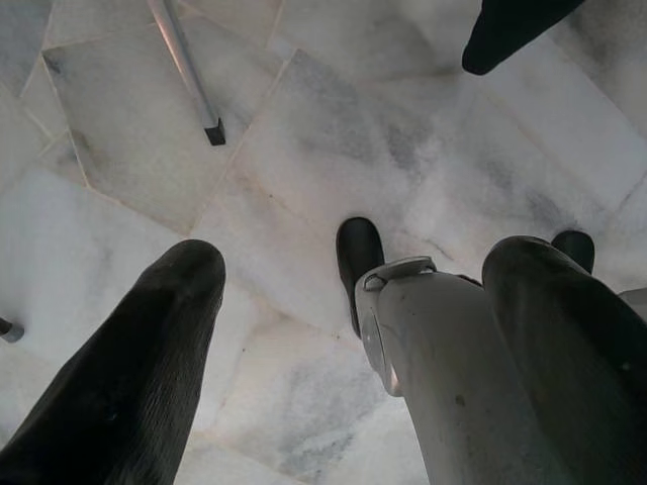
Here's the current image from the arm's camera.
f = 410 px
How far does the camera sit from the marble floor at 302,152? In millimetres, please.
600 millimetres

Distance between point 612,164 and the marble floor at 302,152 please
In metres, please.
0.464 metres

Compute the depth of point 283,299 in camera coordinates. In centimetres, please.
62.3 centimetres

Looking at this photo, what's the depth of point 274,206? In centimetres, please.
60.7 centimetres

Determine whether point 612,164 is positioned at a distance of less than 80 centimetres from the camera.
Yes

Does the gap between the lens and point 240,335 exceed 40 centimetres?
Yes

